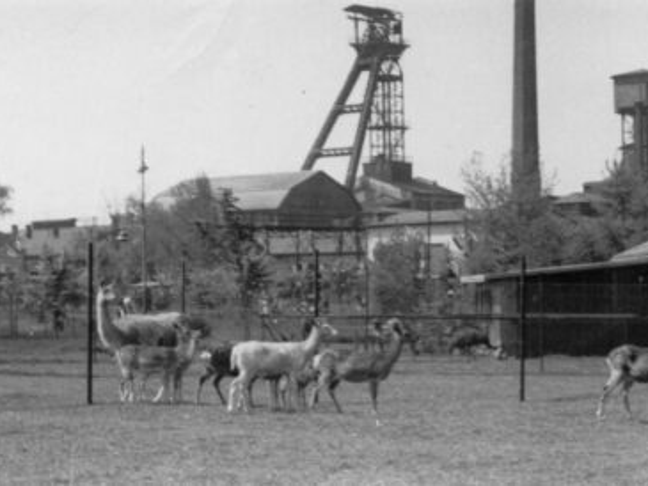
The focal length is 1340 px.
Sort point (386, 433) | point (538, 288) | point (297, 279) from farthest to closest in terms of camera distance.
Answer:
point (297, 279) > point (538, 288) > point (386, 433)

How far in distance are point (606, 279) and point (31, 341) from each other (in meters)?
25.6

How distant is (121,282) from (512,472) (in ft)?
189

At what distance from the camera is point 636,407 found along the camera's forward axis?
2280cm

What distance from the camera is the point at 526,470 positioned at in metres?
14.0

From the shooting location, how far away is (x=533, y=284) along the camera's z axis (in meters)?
45.7

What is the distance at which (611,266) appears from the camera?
4582cm

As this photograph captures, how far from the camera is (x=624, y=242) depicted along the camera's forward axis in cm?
6982

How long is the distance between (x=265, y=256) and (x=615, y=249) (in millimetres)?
18293

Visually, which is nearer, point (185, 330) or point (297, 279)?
point (185, 330)

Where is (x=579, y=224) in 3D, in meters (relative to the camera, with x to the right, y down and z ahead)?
(13.49, -0.98, 70.27)

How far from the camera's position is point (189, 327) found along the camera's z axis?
975 inches

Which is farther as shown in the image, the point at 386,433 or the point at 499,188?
the point at 499,188

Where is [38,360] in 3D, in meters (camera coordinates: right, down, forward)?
(-8.95, 3.70, 42.26)

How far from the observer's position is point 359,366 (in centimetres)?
2084

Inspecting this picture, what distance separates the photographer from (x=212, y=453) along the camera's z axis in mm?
15082

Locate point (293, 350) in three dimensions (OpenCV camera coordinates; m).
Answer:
(-0.47, 1.67, 20.79)

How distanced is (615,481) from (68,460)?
5.76m

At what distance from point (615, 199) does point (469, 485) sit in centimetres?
6308

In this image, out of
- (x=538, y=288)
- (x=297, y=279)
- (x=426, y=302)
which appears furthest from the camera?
(x=297, y=279)

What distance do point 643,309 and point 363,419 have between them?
1077 inches

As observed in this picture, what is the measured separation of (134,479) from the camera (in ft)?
43.2

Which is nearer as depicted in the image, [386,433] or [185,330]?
[386,433]
